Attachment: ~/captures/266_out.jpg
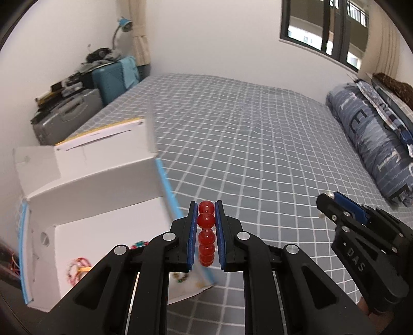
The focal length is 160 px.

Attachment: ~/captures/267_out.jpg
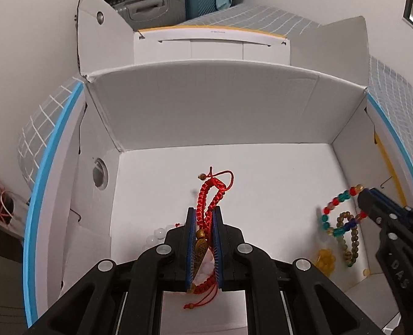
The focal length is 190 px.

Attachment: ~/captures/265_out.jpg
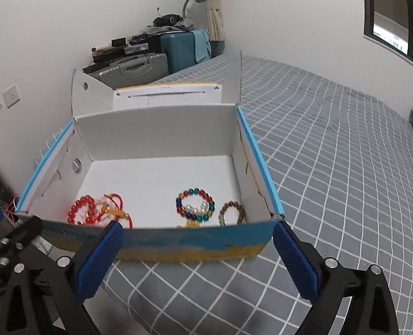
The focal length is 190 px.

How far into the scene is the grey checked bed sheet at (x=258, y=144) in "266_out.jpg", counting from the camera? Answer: 0.552 m
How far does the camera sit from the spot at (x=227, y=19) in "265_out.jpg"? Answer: 1.016 m
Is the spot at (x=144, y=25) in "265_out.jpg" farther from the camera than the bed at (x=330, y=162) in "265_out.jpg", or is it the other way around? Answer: the spot at (x=144, y=25) in "265_out.jpg"
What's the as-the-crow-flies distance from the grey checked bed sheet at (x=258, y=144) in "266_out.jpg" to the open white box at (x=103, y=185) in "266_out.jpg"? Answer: 0.502 m
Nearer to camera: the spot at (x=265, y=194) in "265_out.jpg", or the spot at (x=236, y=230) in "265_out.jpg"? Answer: the spot at (x=236, y=230) in "265_out.jpg"
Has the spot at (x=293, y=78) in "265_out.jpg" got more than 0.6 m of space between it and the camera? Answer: yes
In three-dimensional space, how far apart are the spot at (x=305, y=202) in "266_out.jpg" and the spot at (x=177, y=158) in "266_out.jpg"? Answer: 0.387 m
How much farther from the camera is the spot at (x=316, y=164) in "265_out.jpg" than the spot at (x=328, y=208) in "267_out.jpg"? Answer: 0.217 m
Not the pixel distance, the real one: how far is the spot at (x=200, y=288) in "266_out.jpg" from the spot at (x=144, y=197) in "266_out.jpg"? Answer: 0.222 m
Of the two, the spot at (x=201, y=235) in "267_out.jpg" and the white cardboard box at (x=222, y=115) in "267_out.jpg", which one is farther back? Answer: the white cardboard box at (x=222, y=115) in "267_out.jpg"
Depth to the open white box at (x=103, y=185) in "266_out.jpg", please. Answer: 0.260 m
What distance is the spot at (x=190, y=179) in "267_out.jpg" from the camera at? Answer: 0.218 m
